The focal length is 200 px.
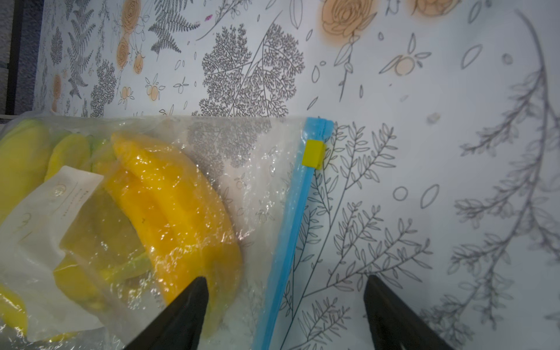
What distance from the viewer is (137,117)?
20.9 cm

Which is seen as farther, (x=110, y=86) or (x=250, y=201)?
(x=110, y=86)

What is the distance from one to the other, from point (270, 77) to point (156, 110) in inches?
5.17

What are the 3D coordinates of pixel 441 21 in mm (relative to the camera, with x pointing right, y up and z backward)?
(68, 62, -85)

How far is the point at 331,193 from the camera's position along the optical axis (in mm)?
109

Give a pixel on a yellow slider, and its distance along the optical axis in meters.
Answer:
[313,154], 0.105 meters

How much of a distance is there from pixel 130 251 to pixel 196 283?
0.075 m

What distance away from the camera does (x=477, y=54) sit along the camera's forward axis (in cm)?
8.0

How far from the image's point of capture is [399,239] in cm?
9.4

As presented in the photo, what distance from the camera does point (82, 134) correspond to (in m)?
0.204

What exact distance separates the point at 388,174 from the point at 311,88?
6.1cm

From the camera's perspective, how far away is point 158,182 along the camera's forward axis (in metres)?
0.125

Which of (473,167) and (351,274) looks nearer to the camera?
(473,167)

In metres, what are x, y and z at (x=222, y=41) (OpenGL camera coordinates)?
(-0.045, 0.092, -0.147)

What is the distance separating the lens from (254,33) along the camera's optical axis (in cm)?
13.3

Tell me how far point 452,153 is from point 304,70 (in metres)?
0.083

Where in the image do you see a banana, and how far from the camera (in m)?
(169, 197), 0.120 m

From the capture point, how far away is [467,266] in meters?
0.082

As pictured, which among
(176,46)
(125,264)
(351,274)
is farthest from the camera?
(176,46)
